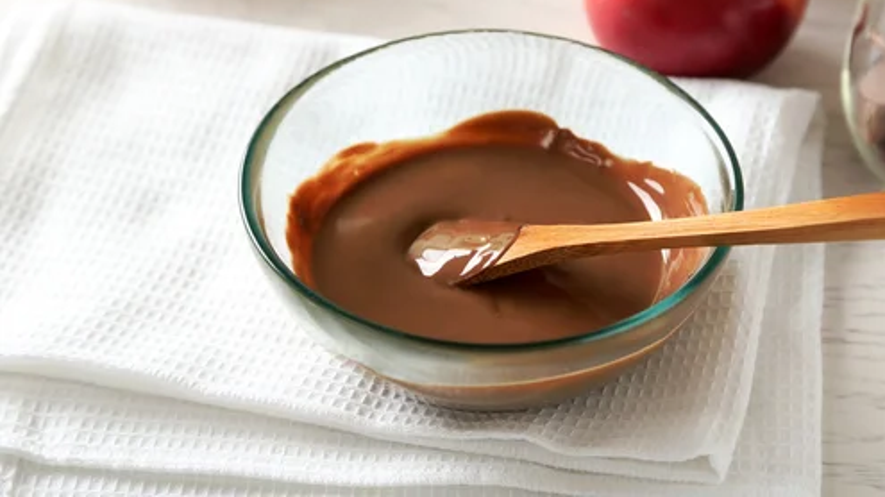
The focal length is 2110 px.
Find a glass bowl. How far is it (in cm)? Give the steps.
Position in the image: (437, 106)
Endpoints: (240, 177), (741, 206)
Size in the image = √((741 - 240)² + (206 - 177)²) = 502 px
Actual size ≈ 15.4 cm
Depth = focal length × actual size / size in the image = 2110 × 15.4 / 502 = 64.7 cm
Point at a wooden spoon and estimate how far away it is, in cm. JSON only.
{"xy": [678, 233], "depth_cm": 58.1}
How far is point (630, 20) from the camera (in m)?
0.730
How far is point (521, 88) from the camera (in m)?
0.682
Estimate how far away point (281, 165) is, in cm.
63.1
